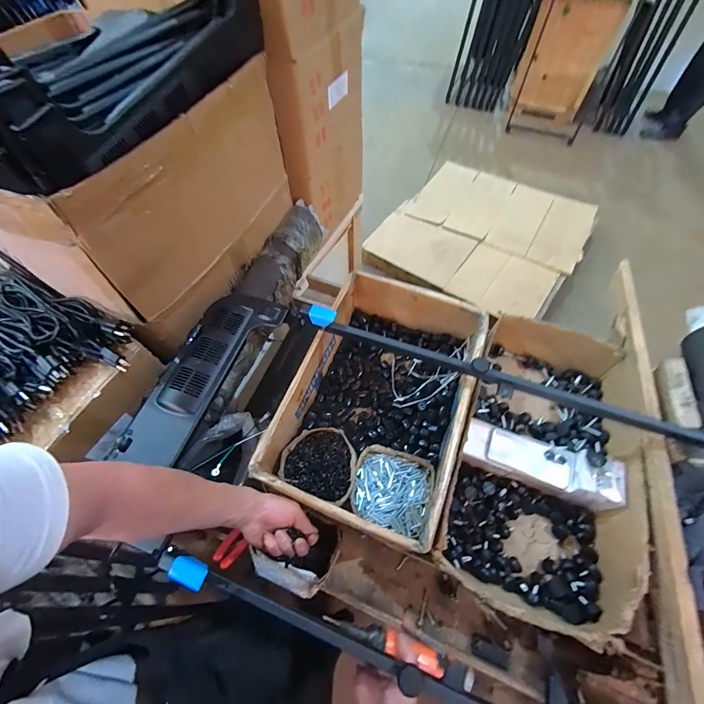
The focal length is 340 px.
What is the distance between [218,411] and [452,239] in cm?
168.4

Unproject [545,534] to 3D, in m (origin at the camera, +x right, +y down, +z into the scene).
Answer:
(0.398, 0.376, 0.699)

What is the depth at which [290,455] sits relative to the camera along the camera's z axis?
0.738 meters

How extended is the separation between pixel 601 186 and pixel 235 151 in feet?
8.159

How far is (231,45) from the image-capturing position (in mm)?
582

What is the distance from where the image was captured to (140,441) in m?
0.593

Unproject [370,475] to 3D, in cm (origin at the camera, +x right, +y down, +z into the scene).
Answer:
(4.0, 26.1, 71.7)

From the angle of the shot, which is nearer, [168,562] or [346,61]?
[168,562]

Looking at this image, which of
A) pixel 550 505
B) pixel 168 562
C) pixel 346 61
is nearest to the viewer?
pixel 168 562

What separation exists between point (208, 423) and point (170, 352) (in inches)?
6.95

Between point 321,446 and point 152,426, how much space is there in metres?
0.331

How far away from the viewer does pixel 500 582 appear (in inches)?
25.53

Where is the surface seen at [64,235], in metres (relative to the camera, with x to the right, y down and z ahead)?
(-0.413, -0.167, 0.488)

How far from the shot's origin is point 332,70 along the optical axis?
84.1 centimetres

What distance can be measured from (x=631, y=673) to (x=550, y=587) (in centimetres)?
20.4

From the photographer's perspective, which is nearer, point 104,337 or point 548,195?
point 104,337

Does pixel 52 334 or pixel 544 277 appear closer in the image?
pixel 52 334

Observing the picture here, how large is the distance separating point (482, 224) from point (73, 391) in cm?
205.5

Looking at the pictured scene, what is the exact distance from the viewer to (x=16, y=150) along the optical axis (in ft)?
1.342

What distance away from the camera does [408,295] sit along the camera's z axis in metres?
0.843

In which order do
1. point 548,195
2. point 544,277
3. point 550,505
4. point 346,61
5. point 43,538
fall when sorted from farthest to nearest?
point 548,195, point 544,277, point 346,61, point 550,505, point 43,538

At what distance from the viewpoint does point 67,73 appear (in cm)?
46.3

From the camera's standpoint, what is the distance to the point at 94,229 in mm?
503
